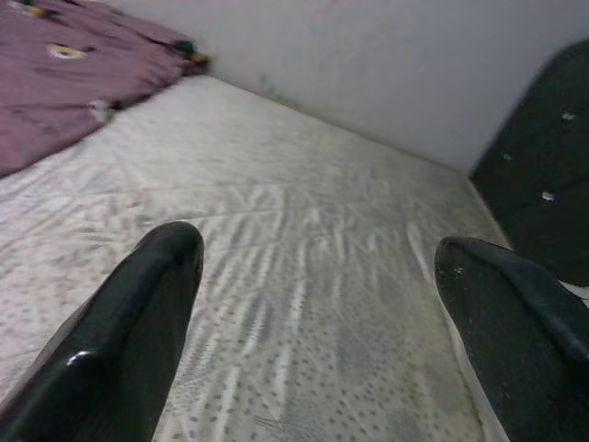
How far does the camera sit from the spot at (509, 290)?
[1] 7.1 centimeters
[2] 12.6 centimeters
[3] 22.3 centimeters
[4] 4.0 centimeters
1
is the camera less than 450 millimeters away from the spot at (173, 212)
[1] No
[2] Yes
1
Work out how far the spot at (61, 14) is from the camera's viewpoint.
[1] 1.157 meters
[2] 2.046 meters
1
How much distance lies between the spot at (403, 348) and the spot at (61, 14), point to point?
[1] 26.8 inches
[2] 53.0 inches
2
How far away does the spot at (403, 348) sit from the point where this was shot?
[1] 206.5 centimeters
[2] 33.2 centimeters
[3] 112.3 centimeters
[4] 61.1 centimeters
4
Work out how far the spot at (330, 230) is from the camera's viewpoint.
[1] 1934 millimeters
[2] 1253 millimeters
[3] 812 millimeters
3
